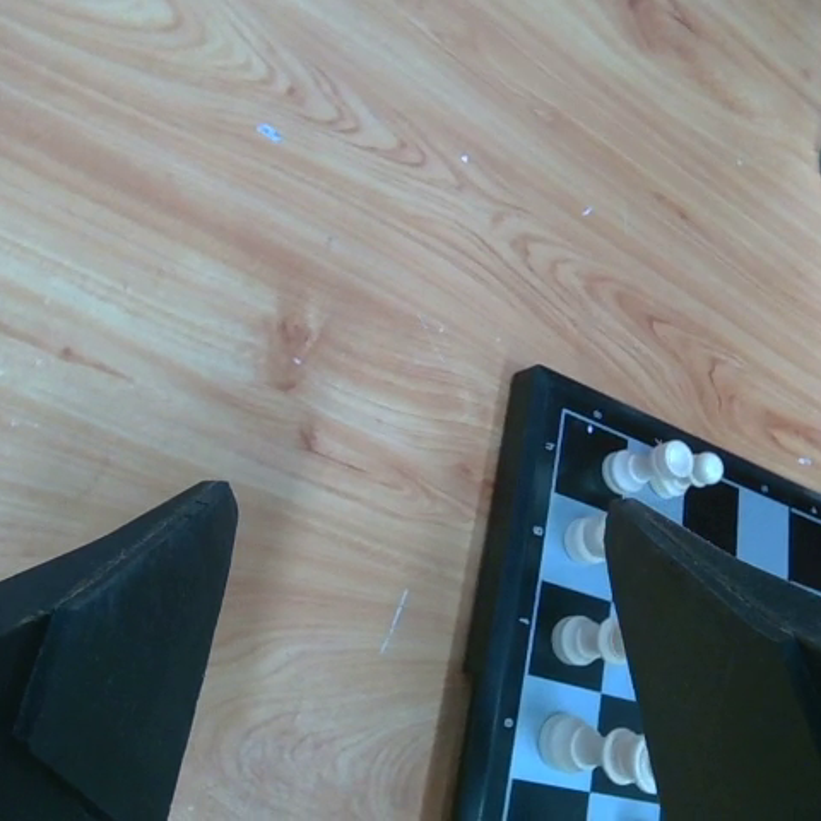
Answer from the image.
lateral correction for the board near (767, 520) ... right
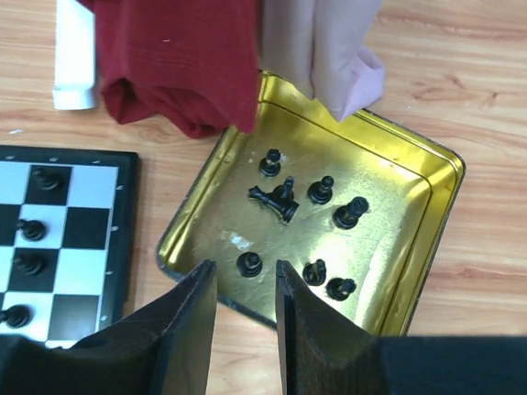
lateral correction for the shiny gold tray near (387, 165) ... right
